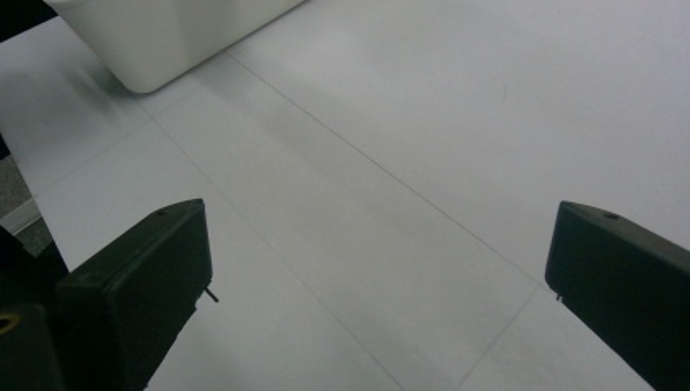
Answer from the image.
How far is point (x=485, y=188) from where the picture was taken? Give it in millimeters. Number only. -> 233
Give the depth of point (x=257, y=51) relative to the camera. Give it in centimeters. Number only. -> 33.6
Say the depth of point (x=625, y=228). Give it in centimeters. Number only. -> 7.7
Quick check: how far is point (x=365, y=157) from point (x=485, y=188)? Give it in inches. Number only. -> 3.3
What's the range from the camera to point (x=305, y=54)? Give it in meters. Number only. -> 0.325
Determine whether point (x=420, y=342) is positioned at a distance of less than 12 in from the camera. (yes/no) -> Yes
